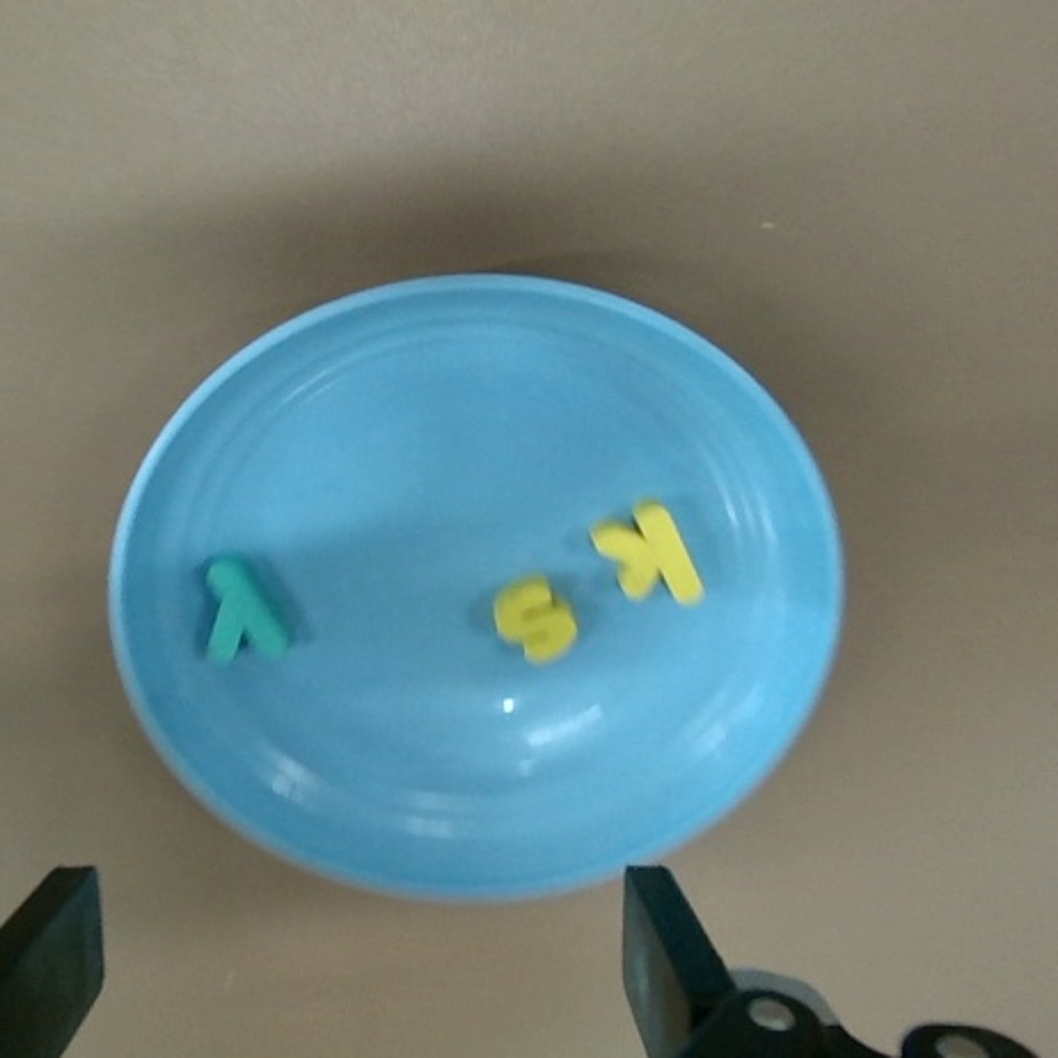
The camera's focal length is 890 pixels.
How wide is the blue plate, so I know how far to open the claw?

7.6 inches

